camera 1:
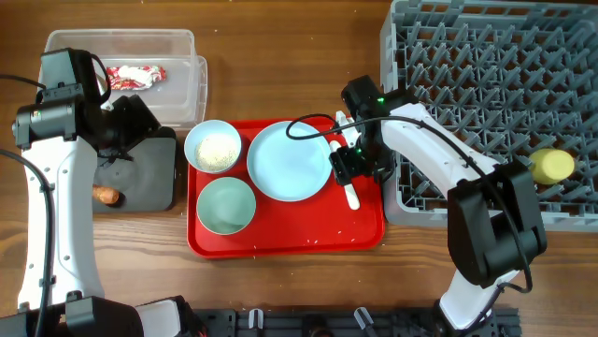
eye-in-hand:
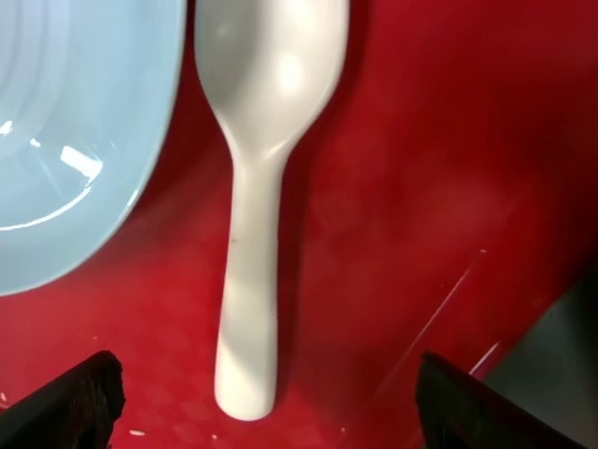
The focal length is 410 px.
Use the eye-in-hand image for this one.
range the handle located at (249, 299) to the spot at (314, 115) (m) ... 0.057
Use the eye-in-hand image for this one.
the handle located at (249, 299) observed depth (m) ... 0.121
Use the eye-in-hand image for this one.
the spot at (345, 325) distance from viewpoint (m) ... 0.134
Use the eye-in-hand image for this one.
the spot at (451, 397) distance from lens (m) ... 0.080
